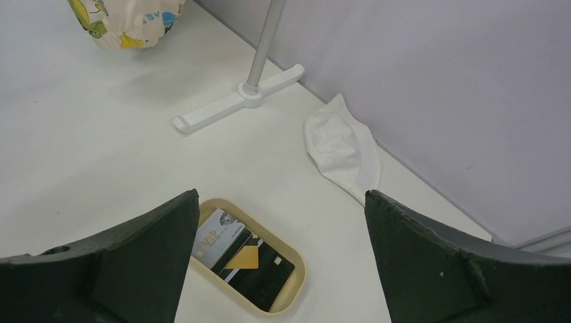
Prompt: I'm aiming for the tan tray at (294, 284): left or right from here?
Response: right

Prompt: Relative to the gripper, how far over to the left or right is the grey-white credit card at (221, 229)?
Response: left: 9.3 centimetres

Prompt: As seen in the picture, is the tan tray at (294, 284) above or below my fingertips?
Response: below

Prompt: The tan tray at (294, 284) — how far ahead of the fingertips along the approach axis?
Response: roughly 5.0 centimetres

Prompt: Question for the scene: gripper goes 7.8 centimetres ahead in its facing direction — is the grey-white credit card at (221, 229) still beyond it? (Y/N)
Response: Y

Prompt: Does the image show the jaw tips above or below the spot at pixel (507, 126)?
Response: below

